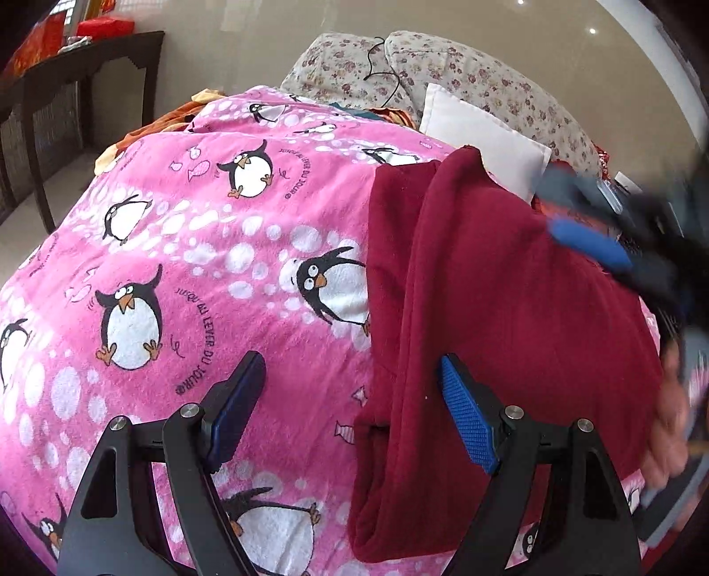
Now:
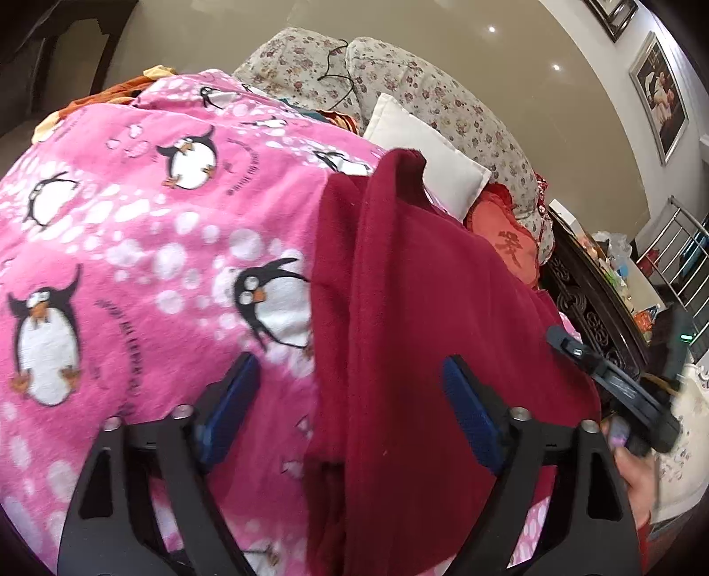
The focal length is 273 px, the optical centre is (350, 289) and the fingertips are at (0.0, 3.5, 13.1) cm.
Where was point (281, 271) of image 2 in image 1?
[338, 259]
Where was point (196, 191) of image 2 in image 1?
[257, 198]
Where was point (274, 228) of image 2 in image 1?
[329, 222]
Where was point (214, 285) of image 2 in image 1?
[280, 274]
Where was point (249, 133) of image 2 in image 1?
[299, 141]
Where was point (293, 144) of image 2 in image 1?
[341, 146]
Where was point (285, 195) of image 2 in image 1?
[337, 192]
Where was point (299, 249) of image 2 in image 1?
[354, 239]
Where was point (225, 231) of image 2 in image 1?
[286, 229]
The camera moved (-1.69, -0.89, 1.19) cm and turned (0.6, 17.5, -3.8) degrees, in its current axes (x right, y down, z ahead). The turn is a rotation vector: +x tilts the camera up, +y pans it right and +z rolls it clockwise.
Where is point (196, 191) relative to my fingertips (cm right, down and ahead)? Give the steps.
Same point in image 1: (257, 198)
Lens distortion: too large to triangulate
Estimated depth ≈ 12.8 cm
Right of the camera ≈ -8.7 cm
Down from the camera ≈ -5.5 cm
From the fingertips = (right, down, depth) - fingertips = (-8.7, -5.5, 12.8) - (0.0, 3.5, 13.1) = (-8.7, -9.0, -0.3) cm
Between the fingers? no
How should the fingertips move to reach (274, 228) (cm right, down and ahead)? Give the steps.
Same point in image 1: (329, 222)
Lens distortion: too large to triangulate
Estimated depth ≈ 13.8 cm
Right of the camera ≈ -4.1 cm
Down from the camera ≈ -3.2 cm
From the fingertips = (right, down, depth) - fingertips = (-4.1, -3.2, 13.8) - (0.0, 3.5, 13.1) = (-4.1, -6.7, 0.7) cm
Between the fingers? no
